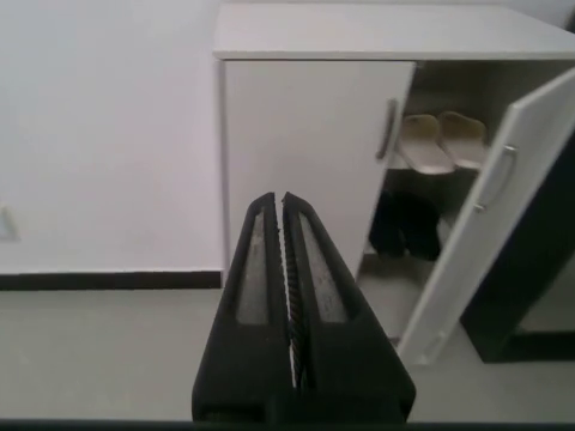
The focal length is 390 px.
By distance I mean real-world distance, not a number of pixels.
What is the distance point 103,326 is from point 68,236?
0.237 m

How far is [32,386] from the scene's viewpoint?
2.662 feet

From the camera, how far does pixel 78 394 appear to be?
0.810 metres

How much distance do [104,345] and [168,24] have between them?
716 mm

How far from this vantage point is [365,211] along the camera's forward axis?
0.620 metres

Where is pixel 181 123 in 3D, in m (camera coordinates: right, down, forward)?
(-0.206, -0.178, 0.749)

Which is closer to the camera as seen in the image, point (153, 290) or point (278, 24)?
point (278, 24)

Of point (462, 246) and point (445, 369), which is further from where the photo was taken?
point (445, 369)

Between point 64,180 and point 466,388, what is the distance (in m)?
1.010

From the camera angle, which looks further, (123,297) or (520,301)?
(123,297)

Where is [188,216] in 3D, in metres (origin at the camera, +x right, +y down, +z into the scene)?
(-0.228, 0.001, 0.888)

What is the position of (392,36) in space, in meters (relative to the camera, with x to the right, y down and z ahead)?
(0.131, -0.227, 0.517)

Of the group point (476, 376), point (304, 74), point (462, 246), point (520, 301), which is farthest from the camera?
point (476, 376)

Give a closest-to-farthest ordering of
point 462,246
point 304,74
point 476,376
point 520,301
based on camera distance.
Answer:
point 304,74
point 462,246
point 520,301
point 476,376

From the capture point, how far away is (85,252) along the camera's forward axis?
91.7 cm

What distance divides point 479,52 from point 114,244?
815mm

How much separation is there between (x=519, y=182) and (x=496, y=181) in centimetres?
5.0

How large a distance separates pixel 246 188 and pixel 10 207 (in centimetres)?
61.1

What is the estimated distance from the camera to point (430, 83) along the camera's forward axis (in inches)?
30.65

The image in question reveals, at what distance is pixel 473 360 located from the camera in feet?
3.265

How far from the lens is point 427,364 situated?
95.8 cm

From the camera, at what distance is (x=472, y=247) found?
0.687 meters

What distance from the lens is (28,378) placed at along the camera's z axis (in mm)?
820
